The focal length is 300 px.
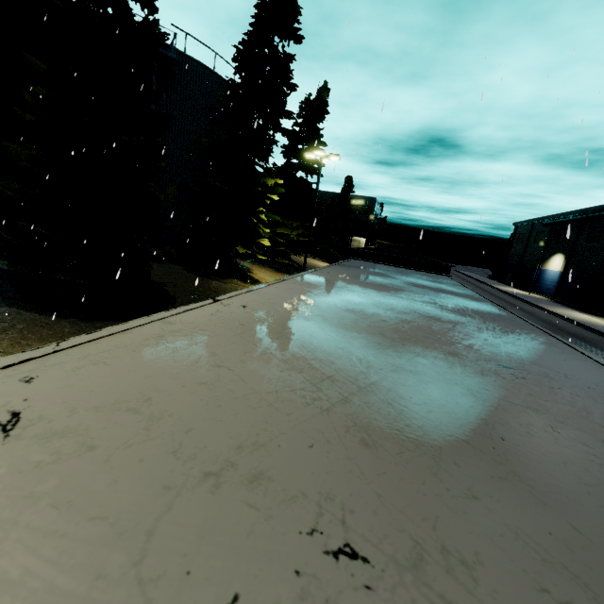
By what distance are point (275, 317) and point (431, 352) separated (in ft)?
2.84

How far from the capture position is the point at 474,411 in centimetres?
104

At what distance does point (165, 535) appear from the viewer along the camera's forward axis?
0.48 meters

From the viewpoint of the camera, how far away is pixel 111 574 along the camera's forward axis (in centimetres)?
42

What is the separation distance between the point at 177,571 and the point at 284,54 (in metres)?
22.7

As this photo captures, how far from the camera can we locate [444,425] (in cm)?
93

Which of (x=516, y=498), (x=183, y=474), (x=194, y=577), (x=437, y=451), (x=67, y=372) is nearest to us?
(x=194, y=577)

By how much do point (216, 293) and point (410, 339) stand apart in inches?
614

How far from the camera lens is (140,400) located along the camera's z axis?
31.7 inches

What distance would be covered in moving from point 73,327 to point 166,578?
1128 cm

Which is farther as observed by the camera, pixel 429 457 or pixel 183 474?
pixel 429 457

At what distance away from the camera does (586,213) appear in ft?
167

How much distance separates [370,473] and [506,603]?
0.92ft

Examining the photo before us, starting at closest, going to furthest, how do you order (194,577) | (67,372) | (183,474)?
1. (194,577)
2. (183,474)
3. (67,372)

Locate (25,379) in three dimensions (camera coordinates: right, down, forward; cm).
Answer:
(-74, 21, 81)

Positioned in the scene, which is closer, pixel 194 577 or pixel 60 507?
pixel 194 577

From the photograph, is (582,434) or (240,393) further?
(582,434)

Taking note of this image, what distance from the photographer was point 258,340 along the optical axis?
4.45 feet

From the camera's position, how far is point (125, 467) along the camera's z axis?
59 centimetres

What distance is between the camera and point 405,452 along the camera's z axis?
2.54 feet

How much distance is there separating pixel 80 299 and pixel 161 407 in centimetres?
1295

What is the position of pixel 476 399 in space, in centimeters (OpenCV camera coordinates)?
(65, 37, 113)

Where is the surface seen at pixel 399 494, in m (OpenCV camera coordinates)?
(0.21, 0.41, 0.64)
